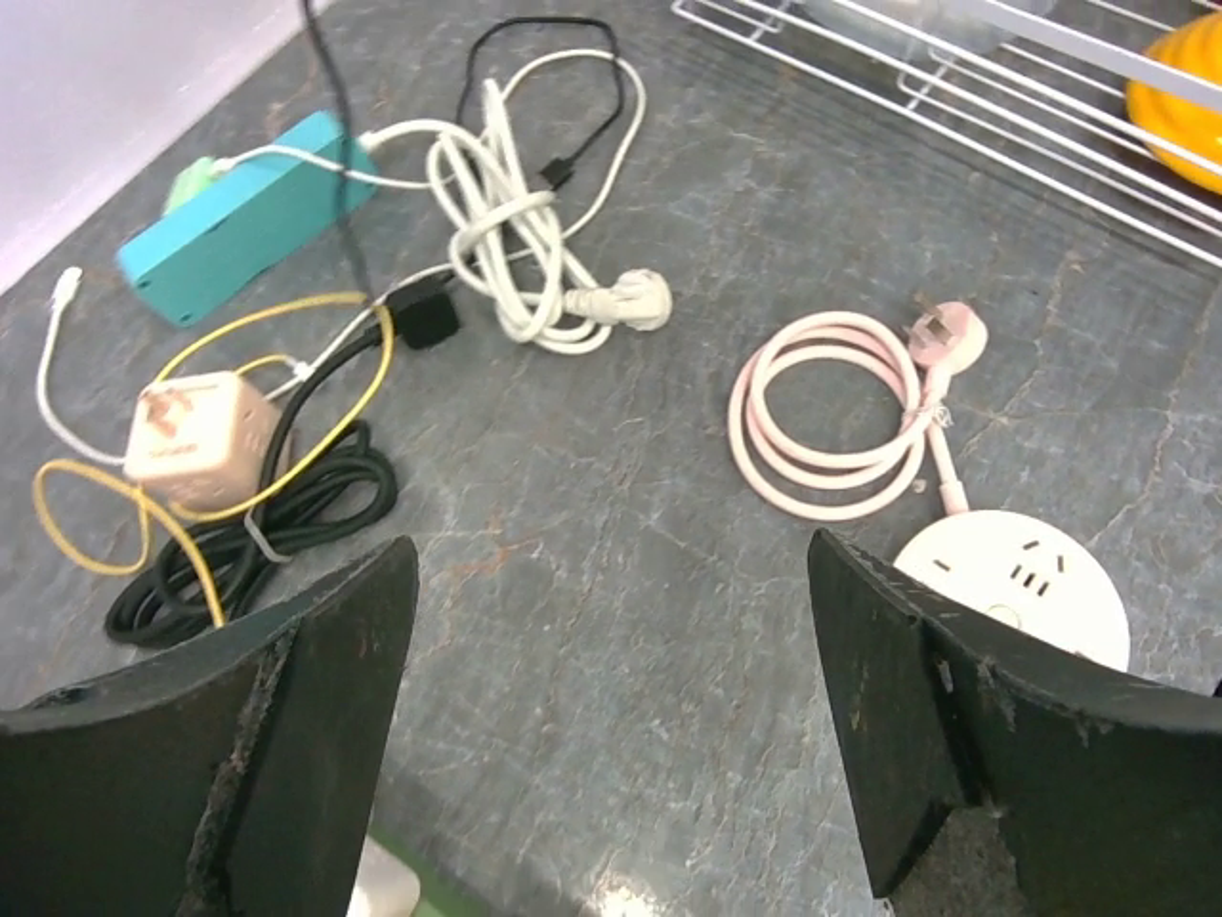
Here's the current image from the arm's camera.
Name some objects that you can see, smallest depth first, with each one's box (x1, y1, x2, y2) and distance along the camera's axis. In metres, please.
1. round white power strip: [894, 510, 1130, 671], 0.325 m
2. white power adapter: [727, 302, 1130, 671], 0.325 m
3. coiled white power cable: [727, 304, 987, 523], 0.369 m
4. white power adapter: [124, 371, 281, 512], 0.370 m
5. yellow cable: [32, 458, 225, 629], 0.389 m
6. coiled black cable: [105, 327, 399, 650], 0.395 m
7. white metal wire rack: [672, 0, 1222, 269], 0.440 m
8. teal power strip: [116, 111, 374, 327], 0.444 m
9. coiled white power cable: [348, 50, 672, 355], 0.463 m

